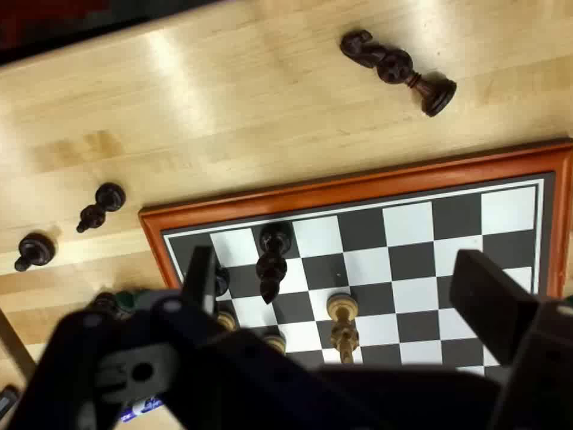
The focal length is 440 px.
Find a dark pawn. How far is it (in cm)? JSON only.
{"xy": [36, 245], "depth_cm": 45.6}
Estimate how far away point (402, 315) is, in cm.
43.1
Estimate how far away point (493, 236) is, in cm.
38.0
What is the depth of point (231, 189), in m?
0.409
